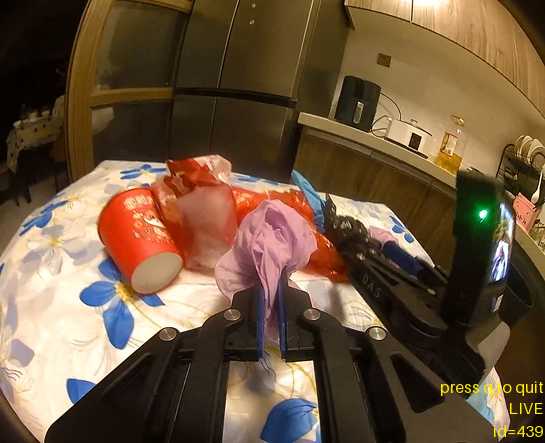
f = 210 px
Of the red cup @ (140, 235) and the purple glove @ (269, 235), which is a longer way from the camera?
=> the red cup
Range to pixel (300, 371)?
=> 5.2 in
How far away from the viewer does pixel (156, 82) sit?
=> 34.9 in
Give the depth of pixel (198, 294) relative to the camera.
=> 6.9 in
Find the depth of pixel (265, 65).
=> 26.1 in
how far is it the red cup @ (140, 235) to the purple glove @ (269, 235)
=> 4.2 in
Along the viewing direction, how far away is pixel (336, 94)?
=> 46.2 in
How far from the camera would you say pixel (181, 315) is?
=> 6.0 in
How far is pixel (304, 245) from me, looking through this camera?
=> 4.8 in
